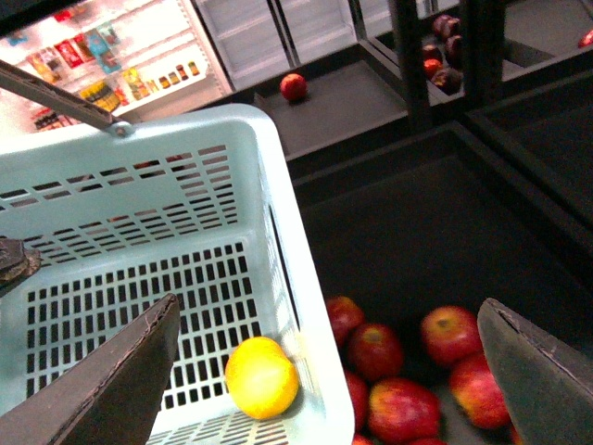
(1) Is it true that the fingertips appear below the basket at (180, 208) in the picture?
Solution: yes
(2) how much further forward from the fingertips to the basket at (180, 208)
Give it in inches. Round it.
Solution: about 11in
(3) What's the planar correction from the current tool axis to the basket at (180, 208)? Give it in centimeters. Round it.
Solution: left by 14cm and down by 11cm
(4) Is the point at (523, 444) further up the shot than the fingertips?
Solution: no
